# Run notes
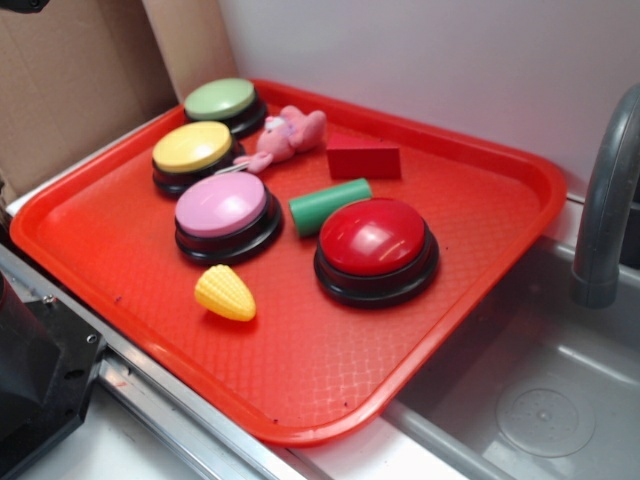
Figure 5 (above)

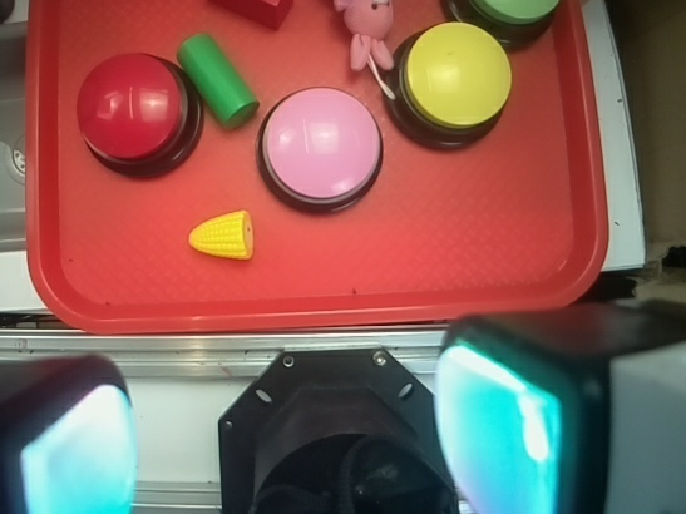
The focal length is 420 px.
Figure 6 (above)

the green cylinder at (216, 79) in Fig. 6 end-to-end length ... 65 millimetres
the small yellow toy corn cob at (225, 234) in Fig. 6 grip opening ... 27 millimetres
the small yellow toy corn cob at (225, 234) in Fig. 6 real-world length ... 44 millimetres
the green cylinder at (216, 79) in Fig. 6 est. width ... 29 millimetres
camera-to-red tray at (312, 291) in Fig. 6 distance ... 295 millimetres
